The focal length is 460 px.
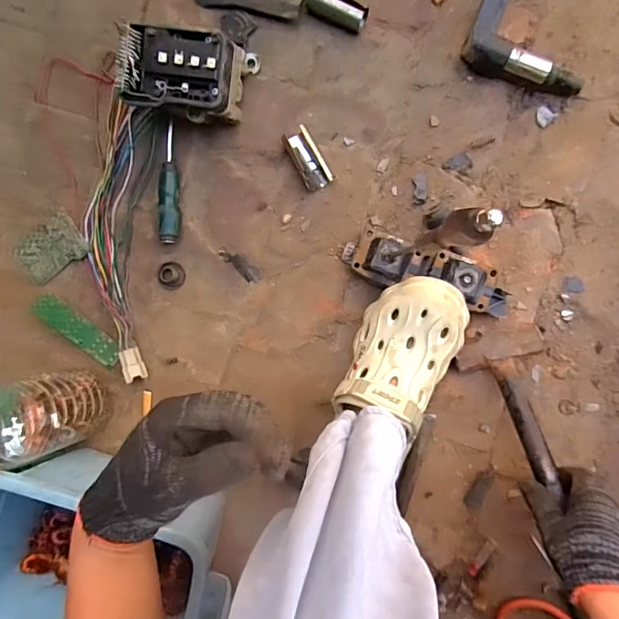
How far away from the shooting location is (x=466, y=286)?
0.503 metres

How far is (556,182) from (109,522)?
57.2cm

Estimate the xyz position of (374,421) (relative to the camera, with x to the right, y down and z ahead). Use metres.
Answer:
(0.057, 0.098, 0.398)

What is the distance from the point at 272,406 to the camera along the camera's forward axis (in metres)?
0.597

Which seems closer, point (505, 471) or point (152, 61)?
point (152, 61)

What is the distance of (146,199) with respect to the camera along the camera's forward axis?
1.938 feet

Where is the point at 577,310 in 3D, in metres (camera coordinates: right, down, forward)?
(0.327, 0.001, 0.556)

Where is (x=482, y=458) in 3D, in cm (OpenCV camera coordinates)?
(21.8, 18.8, 57.3)

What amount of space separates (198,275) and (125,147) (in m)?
0.190

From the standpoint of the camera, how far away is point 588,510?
41.5cm

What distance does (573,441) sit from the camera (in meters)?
0.560

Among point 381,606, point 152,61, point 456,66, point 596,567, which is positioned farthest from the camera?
point 456,66

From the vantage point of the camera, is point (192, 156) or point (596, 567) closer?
point (596, 567)

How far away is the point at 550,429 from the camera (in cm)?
56.3

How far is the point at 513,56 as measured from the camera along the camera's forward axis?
0.513m

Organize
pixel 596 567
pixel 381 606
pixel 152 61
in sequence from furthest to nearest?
pixel 152 61
pixel 596 567
pixel 381 606

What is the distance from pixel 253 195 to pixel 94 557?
0.428 metres

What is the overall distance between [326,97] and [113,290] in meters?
0.369

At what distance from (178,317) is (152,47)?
318 mm

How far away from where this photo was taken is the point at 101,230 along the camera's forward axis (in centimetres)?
59.8

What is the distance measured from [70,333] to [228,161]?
0.308 m

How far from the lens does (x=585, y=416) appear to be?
55.9 centimetres

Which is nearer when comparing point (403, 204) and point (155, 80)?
point (155, 80)
